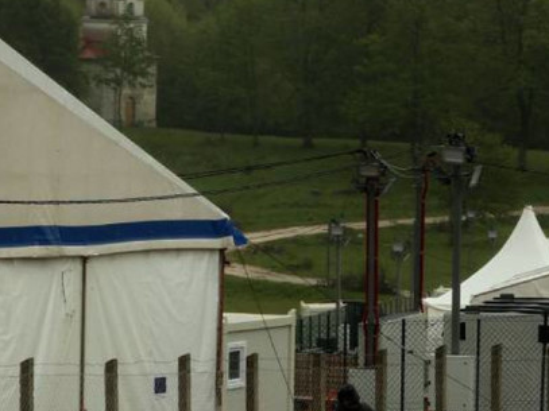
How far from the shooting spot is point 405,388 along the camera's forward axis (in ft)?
130

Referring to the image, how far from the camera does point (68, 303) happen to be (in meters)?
28.2

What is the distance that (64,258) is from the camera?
2812 cm

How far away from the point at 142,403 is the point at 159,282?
5.38 ft

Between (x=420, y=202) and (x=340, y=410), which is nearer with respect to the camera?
(x=340, y=410)

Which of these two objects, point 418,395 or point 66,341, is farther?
point 418,395

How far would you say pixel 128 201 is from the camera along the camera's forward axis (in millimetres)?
29233

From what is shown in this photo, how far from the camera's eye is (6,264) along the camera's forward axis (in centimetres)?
2733

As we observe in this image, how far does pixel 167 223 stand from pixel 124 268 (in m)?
1.04

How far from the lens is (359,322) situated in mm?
48902

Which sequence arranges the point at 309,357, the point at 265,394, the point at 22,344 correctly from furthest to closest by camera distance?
the point at 309,357, the point at 265,394, the point at 22,344

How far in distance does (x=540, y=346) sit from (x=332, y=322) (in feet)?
44.4

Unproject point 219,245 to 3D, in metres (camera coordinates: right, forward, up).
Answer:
(-0.75, 30.93, -0.55)

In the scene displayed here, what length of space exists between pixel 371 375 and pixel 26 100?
38.8 ft

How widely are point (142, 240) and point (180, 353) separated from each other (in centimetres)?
182

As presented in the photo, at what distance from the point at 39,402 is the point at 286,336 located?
691 centimetres

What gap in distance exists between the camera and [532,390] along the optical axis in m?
42.4

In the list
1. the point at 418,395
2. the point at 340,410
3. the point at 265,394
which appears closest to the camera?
the point at 340,410

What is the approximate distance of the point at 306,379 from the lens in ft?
151

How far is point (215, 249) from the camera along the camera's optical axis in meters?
30.9

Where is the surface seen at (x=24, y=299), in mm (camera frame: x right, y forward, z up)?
(-3041, 27518, -1151)

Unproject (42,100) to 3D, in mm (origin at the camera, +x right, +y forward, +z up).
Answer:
(-2862, 27898, 1300)
